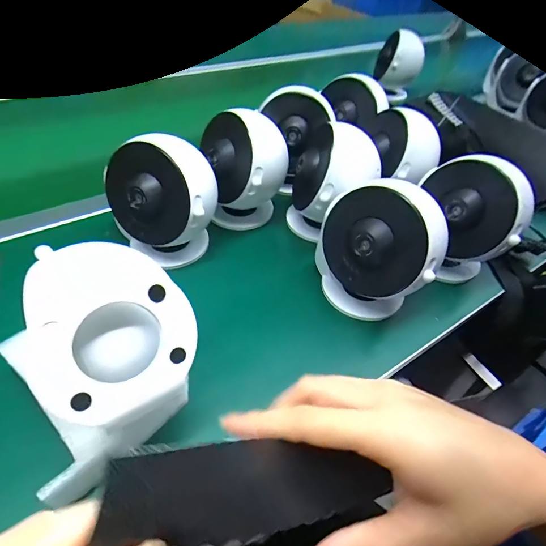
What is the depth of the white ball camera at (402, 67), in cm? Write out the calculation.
Edge pixels: (419, 37), (386, 97)
Real size ~ 14.3 cm
Size in pixels = sqrt((419 - 386)**2 + (97 - 37)**2) = 68 px
Focal length ~ 360 px
Distance from the camera = focal length * real size / size in pixels = 360 * 14.3 / 68 = 75.7 cm
